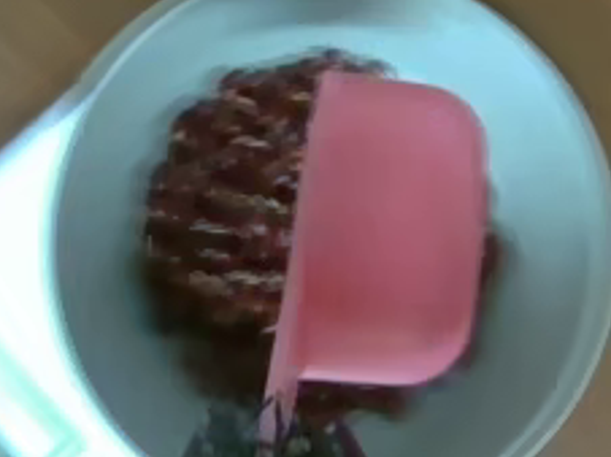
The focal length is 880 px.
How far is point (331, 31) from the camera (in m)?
0.219
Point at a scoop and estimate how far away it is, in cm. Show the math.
Position in the image: (379, 304)
Edge pixels: (366, 382), (413, 86)
Apparent span = sqrt((413 - 366)**2 + (382 - 86)**2) = 300 px
True span ~ 4.0 cm
Distance = focal length * true span / apparent span = 880 * 4.0 / 300 = 11.7 cm
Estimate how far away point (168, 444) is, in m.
0.188
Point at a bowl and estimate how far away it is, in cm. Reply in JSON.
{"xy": [282, 6], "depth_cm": 20.5}
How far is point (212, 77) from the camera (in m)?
0.226
